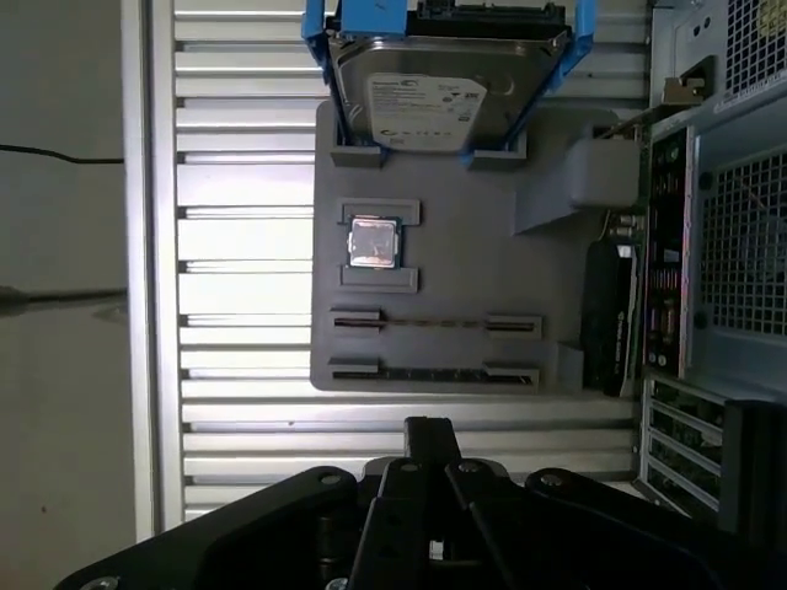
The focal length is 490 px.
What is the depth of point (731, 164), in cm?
26.2
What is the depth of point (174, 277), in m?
0.351
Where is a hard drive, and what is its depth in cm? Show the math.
Position in the image: (437, 86)
Edge pixels: (338, 86), (539, 86)
Span in pixels = 539 - 338 = 201 px
True span ~ 9.7 cm
Distance = focal length * true span / span in pixels = 490 * 9.7 / 201 = 23.6 cm
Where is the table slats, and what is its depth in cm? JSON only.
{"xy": [247, 296], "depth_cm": 35.4}
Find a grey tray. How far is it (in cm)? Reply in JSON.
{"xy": [492, 263], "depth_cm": 34.6}
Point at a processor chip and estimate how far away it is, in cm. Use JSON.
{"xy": [375, 241], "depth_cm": 33.3}
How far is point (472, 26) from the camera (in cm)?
19.6
